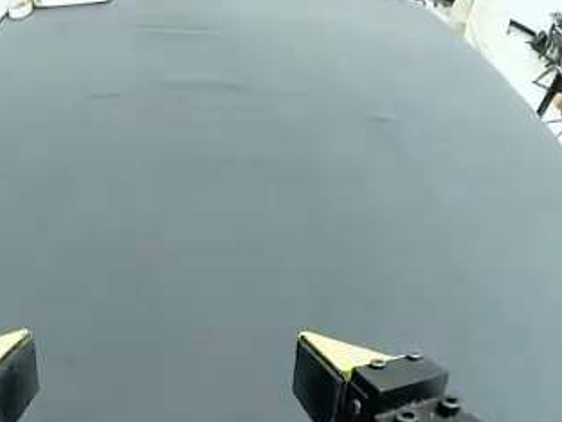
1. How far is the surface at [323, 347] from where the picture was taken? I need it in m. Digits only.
0.105
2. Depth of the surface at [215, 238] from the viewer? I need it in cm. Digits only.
27.7
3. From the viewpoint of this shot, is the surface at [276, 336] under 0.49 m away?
Yes
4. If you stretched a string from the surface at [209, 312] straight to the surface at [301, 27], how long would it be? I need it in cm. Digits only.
51.4
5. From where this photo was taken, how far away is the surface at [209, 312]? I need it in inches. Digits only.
9.4
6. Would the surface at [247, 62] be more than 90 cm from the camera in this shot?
No
